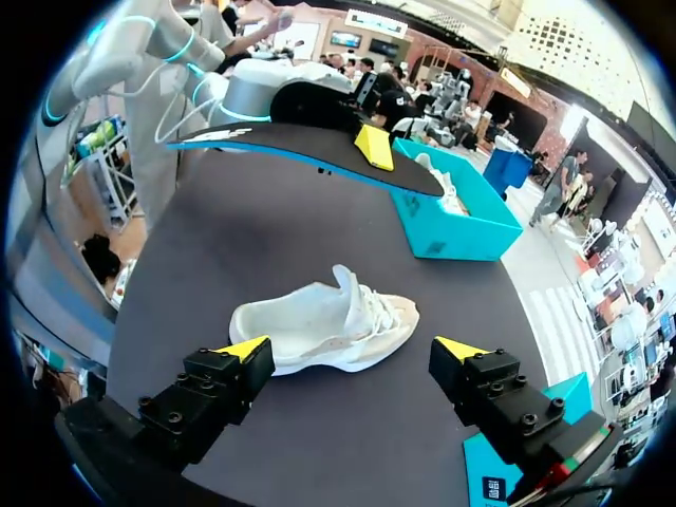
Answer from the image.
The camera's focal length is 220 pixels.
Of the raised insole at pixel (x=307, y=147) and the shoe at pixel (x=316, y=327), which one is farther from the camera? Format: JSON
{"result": "shoe"}
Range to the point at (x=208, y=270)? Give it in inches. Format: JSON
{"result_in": 14}
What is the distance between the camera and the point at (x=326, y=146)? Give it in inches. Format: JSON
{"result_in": 6}
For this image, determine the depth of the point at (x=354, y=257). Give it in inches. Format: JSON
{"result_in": 18}
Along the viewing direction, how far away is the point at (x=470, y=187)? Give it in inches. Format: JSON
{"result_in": 26}
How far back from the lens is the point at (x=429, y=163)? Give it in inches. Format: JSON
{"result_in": 24}
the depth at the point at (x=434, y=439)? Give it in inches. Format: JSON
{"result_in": 10}
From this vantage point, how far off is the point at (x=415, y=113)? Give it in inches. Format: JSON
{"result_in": 61}
